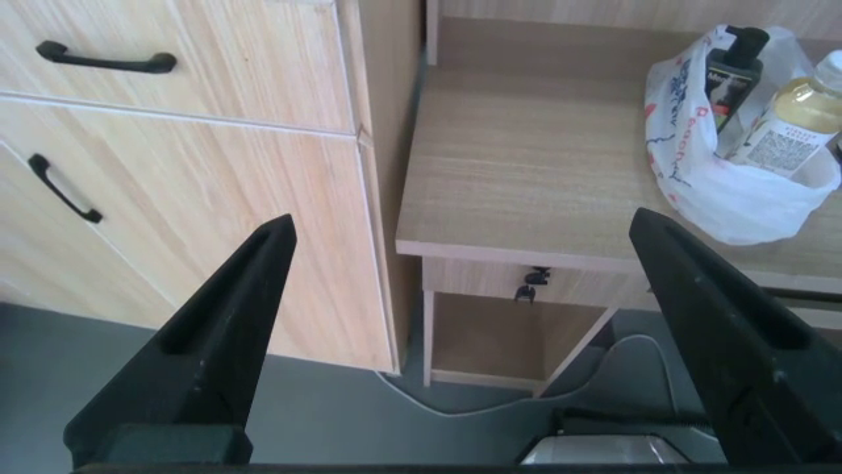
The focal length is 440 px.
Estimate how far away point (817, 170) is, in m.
0.454
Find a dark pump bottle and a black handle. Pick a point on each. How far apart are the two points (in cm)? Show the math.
Dark pump bottle: at (734, 66), depth ≈ 52.2 cm
Black handle: at (159, 65), depth ≈ 38.1 cm
Difference in the image plane ≈ 60.7 cm
Depth difference = 52.2 - 38.1 = 14.1 cm
Total distance = √(difference in the image plane² + depth difference²) = √(60.7² + 14.1²) = 62.3 cm
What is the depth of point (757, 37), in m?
0.499
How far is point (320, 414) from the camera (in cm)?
109.2
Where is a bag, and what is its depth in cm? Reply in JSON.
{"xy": [750, 206], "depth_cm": 44.3}
